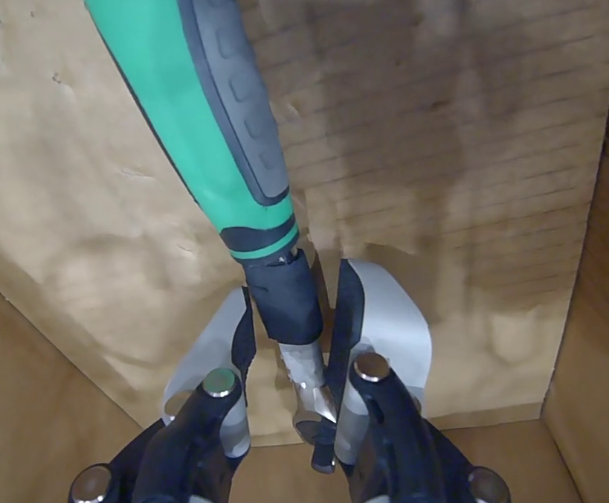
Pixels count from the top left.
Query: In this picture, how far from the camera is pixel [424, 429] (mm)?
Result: 71
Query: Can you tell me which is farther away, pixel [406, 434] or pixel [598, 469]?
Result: pixel [598, 469]
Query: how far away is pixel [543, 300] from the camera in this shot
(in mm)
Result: 132
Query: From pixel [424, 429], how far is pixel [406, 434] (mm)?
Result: 5
